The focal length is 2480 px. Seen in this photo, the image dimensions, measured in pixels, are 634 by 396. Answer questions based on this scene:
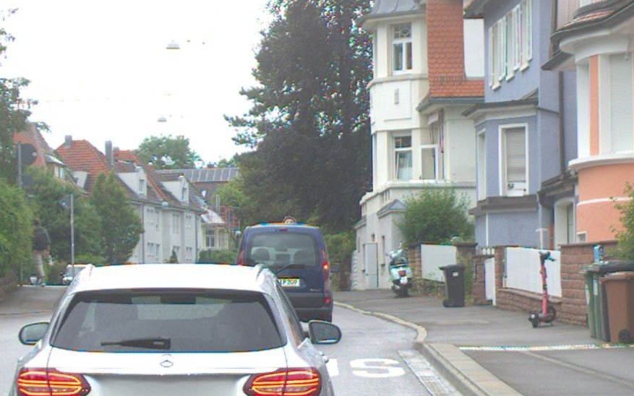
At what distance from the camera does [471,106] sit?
237 feet

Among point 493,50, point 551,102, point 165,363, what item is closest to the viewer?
point 165,363

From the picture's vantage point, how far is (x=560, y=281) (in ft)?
151

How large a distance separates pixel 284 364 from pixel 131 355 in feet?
2.52

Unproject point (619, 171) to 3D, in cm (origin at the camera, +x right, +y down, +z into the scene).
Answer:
(558, -48, 4589)

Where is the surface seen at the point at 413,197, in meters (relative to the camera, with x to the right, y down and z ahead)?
(2.80, -0.01, 72.14)

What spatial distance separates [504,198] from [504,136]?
160 centimetres

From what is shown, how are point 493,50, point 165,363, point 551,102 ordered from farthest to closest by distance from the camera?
point 493,50, point 551,102, point 165,363

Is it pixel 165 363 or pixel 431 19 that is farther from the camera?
pixel 431 19

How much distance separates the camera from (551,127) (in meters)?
58.1

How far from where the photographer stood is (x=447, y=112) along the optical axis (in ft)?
246

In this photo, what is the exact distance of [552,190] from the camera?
190 feet

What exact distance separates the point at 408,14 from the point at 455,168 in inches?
194

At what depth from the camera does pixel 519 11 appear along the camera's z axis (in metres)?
64.2

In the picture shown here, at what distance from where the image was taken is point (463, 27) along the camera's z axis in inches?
2857

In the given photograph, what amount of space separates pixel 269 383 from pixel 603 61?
3568cm

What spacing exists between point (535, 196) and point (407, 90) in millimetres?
17902

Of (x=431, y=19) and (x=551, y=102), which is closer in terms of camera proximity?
(x=551, y=102)

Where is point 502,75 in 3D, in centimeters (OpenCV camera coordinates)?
(538, -354, 7229)

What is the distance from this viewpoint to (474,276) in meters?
53.7

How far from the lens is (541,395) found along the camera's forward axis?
22.6 m

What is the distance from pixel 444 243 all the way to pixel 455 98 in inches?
306
